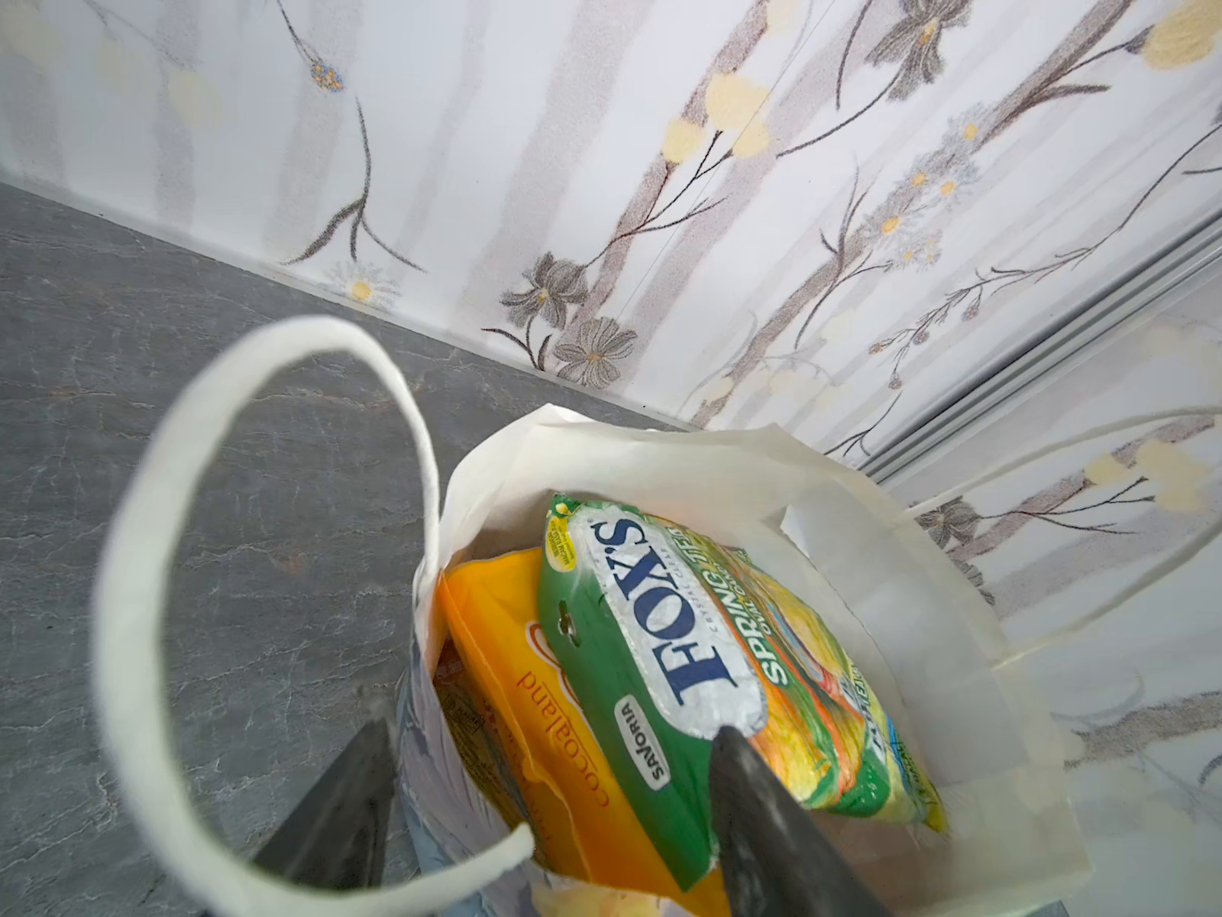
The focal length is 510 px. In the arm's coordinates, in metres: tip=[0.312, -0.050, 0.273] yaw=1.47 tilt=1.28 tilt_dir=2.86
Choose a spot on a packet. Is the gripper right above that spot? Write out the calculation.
Packet: pixel (691, 647)
Where the gripper would land: (290, 899)
Error right in the picture ≈ 0.060 m
Error up in the picture ≈ 0.038 m
Picture right, in the arm's axes = (cos(yaw), sin(yaw)) = (cos(1.47), sin(1.47)) = (0.101, 0.995)
Picture up, in the arm's axes = (-sin(yaw), cos(yaw)) = (-0.995, 0.101)
Move = error right * picture right + error up * picture up = 0.060 * (0.101, 0.995) + 0.038 * (-0.995, 0.101) = (-0.032, 0.064) m
Target = tip + move = (0.312, -0.050) + (-0.032, 0.064) = (0.280, 0.014) m
Length of the move = sqrt((-0.032)^2 + 0.064^2) = 0.072 m
Lined up (within 0.02 m)? 0.072 >= 0.02, so no
